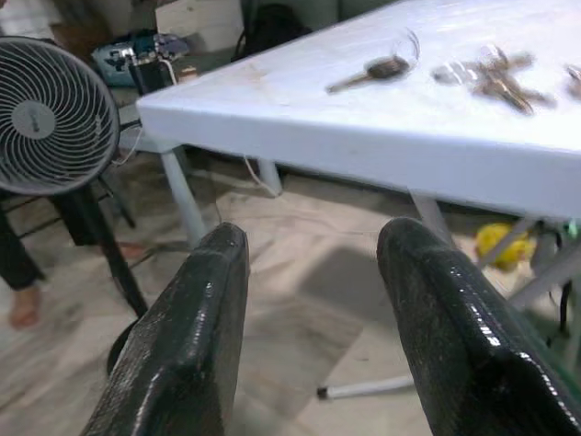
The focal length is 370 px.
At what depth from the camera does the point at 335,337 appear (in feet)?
3.286

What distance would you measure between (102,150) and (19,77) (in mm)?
164

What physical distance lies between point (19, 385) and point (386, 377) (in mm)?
997

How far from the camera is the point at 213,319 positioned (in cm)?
6.2

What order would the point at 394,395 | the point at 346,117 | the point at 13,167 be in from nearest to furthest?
the point at 346,117 → the point at 13,167 → the point at 394,395

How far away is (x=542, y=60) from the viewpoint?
0.331m

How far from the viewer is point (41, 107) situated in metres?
0.633

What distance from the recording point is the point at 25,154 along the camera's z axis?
64.2 cm

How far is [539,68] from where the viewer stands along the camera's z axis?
0.313 metres

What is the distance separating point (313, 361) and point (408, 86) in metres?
0.783

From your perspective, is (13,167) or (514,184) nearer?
(514,184)

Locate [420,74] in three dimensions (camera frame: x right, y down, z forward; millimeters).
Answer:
(126, -139, 361)

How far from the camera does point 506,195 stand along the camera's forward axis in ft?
0.715

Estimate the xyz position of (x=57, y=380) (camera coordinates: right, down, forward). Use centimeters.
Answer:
(-64.7, 45.0, 104.2)

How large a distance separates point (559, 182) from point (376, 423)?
0.774 metres

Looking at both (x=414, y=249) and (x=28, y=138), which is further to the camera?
(x=28, y=138)

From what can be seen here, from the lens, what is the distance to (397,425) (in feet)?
2.649

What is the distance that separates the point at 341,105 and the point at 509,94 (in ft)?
0.414

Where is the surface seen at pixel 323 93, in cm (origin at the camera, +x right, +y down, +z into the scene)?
(3.1, -12.1, 36.3)

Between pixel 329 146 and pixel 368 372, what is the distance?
2.519ft

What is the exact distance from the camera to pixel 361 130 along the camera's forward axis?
26.7 cm

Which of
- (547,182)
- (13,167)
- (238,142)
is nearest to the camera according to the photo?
(547,182)

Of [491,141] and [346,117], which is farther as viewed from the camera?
[346,117]
